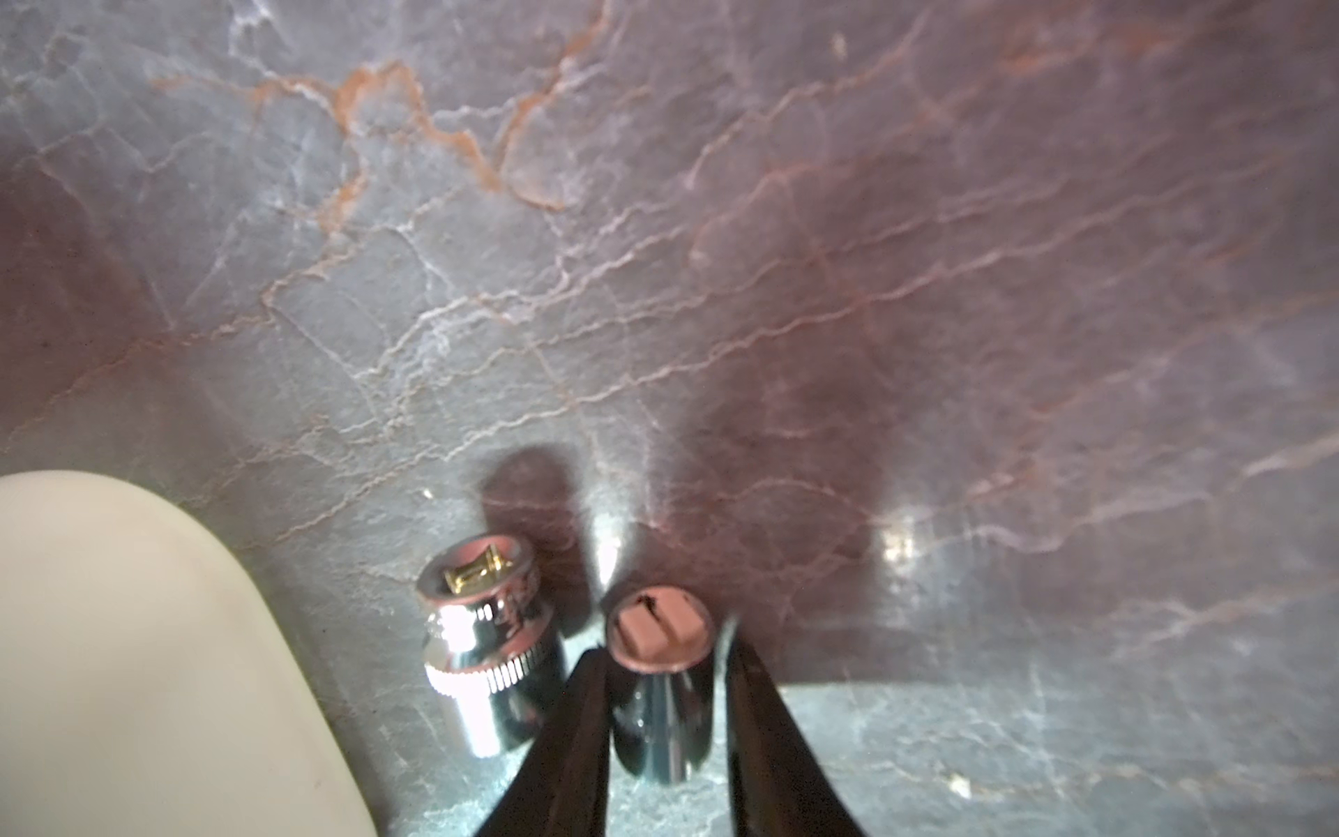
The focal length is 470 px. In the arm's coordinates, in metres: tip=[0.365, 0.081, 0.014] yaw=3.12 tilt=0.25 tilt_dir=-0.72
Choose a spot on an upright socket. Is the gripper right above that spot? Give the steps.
Upright socket: at (662, 695)
Spot straight below the gripper: (663, 681)
Offset right in the picture ≈ 0.002 m
Offset up in the picture ≈ 0.011 m (as if seen from straight overhead; perspective puts the point's pixel below the landing spot)
Picture right, in the arm's axes = (cos(yaw), sin(yaw)) = (cos(3.12), sin(3.12)) = (-1.000, 0.022)
Picture up, in the arm's axes = (-sin(yaw), cos(yaw)) = (-0.022, -1.000)
Move = offset right × picture right + offset up × picture up = 0.002 × (-1.000, 0.022) + 0.011 × (-0.022, -1.000) = (-0.002, -0.011) m
Target = tip + move = (0.365, 0.081) + (-0.002, -0.011) = (0.363, 0.070) m
Distance to move = √((-0.002)² + (-0.011)²) = 0.011 m
Lined up (within 0.02 m)? 0.011 < 0.02, so yes
